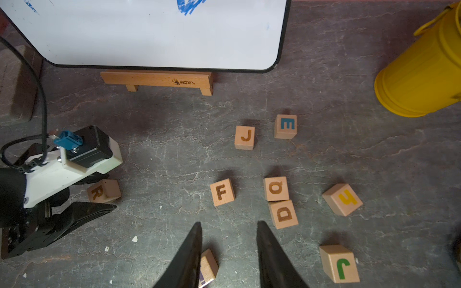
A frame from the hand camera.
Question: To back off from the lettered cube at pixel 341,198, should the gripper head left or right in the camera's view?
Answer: left

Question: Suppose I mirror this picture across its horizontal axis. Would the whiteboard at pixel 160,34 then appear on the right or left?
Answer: left

